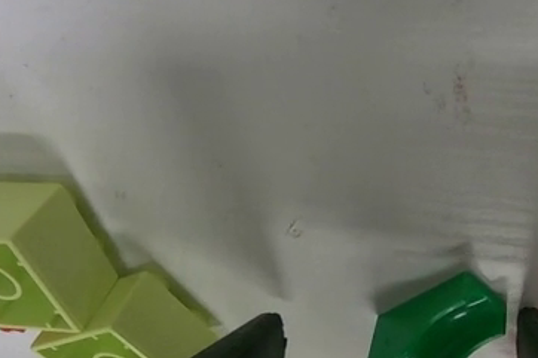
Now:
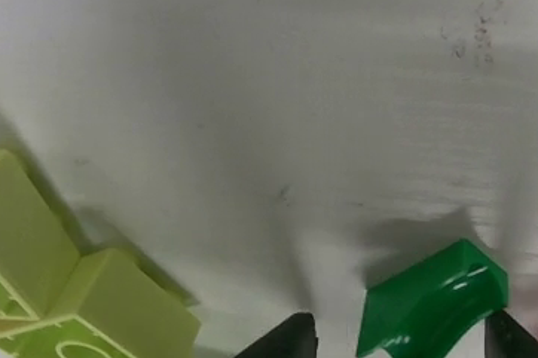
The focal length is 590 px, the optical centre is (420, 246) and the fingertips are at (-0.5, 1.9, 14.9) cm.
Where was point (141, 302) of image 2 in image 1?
[169, 320]
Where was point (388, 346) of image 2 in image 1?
out of view
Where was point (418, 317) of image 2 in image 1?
[423, 341]
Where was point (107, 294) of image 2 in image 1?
[139, 312]
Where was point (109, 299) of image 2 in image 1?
[140, 316]
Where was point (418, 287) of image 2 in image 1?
[424, 314]
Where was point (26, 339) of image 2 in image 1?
[67, 350]
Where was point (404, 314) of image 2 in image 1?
[410, 338]
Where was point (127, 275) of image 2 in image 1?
[157, 295]
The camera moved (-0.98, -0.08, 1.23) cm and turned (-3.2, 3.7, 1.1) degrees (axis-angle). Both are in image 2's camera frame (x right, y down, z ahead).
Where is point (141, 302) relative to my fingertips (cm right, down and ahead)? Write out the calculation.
Same point in image 1: (169, 320)
Lens distortion: small
Without the rotation = (169, 320) rotated by (3.2, -3.7, -1.1) degrees = (125, 294)
Parallax in x = 125 - 141 = -16 px
Pixels from centre = 125 - 420 = -295 px
Depth = (focal length * move right - pixels from centre * move ahead) / parallax = (590 * (-0.98) - (-295) * 1.23) / (-16) = (-578.2 - (-362.85)) / (-16) = -215.35 / (-16) = 13.5 cm
Right of the camera = (x - centre x) * depth / focal length = (141 - 420) * 13.5 / 590 = -6.4 cm
Down from the camera = (y - centre y) * depth / focal length = (302 - 246) * 13.5 / 590 = 1.3 cm
From the fingertips = (right, down, depth) - fingertips = (-6.4, 1.3, 13.5) - (-0.5, 1.9, 14.9) = (-5.9, -0.6, -1.4) cm
Is that point where the fingertips would close? no
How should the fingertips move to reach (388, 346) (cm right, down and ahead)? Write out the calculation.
Same point in image 1: out of view, so can't triangulate
Depth ≈ 13.8 cm
Right of the camera = (x - centre x) * depth / focal length = (388 - 420) * 13.8 / 590 = -0.7 cm
Down from the camera = (y - centre y) * depth / focal length = (346 - 246) * 13.8 / 590 = 2.3 cm
From the fingertips = (right, down, depth) - fingertips = (-0.7, 2.3, 13.8) - (-0.5, 1.9, 14.9) = (-0.2, 0.4, -1.1) cm
Is that point where the fingertips would close? yes
